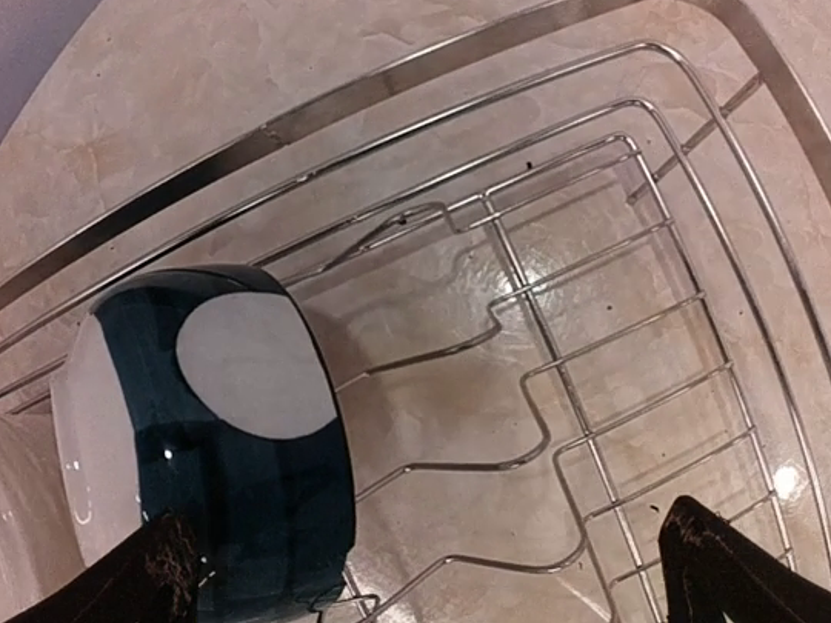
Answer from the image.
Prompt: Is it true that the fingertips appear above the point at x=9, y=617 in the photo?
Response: Yes.

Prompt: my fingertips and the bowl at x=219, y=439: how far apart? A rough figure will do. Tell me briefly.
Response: That's about 5 centimeters.

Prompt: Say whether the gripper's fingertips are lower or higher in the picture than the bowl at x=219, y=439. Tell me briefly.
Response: The gripper's fingertips are lower in the picture.

